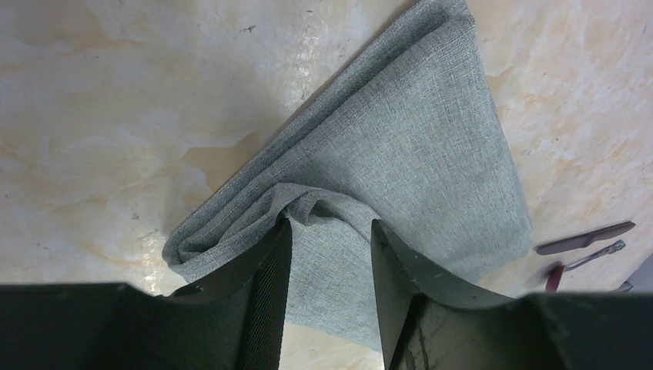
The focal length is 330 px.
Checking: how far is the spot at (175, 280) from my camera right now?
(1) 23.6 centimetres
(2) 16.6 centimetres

(2)

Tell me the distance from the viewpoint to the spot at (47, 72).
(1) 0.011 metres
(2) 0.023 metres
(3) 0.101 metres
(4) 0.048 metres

(3)

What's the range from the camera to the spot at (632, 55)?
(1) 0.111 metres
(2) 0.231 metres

(2)

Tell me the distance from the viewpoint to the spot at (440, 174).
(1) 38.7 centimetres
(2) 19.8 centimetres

(2)

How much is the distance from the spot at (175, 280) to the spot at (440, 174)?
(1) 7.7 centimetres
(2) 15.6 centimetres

(2)

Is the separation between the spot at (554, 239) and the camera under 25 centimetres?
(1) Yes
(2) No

(2)

